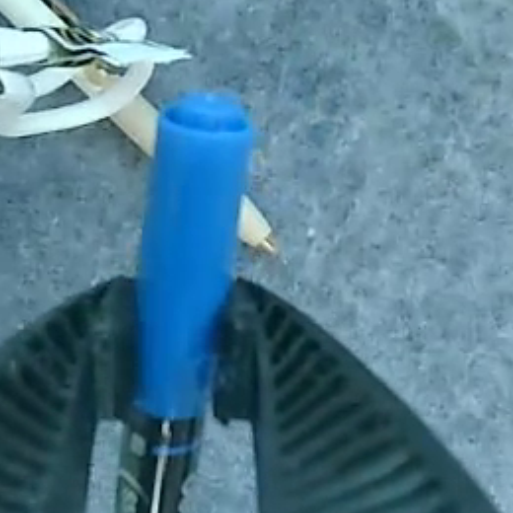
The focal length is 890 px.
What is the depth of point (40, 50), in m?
0.18
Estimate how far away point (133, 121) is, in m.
0.26
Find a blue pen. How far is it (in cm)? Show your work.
Pixel: (202, 131)
Edges: (139, 346), (215, 357)
Size in pixels = sqrt((215 - 139)**2 + (357 - 346)**2) = 77 px
Physical size ~ 1.1 cm
Distance = focal length * physical size / size in pixels = 890 * 1.1 / 77 = 12.7 cm
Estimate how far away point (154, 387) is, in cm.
12.5
